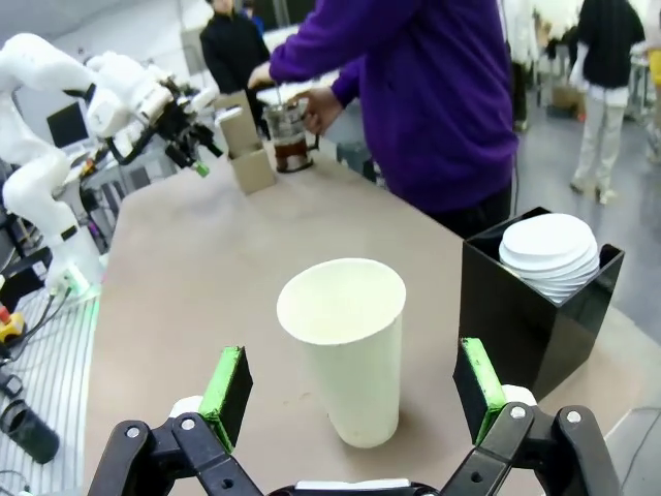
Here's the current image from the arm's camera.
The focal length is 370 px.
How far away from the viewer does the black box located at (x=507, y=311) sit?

28.9 centimeters.

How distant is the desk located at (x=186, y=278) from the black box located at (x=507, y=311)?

51.3 centimeters.

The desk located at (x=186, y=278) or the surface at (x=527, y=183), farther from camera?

The surface at (x=527, y=183).

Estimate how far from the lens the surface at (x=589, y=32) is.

171.4 centimeters.

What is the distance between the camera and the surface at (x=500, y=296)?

29.1 centimeters.

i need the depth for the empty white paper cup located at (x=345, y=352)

22.5 centimeters.

